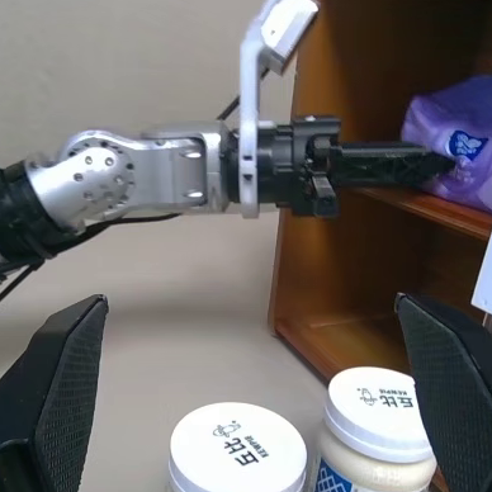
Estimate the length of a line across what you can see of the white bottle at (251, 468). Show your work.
True span ~ 4.9 cm
Endpoints: (170, 464), (304, 471)
Span in the image = sqrt((304 - 170)**2 + (471 - 464)**2) = 134 px
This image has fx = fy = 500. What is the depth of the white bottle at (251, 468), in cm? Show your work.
Distance = focal length * true span / span in the image = 500 * 4.9 / 134 = 18.3 cm
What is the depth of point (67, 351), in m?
0.086
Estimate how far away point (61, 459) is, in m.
0.077
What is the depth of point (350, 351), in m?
0.404
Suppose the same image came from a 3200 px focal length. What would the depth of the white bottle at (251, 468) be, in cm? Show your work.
Distance = focal length * true span / span in the image = 3200 * 4.9 / 134 = 117.0 cm
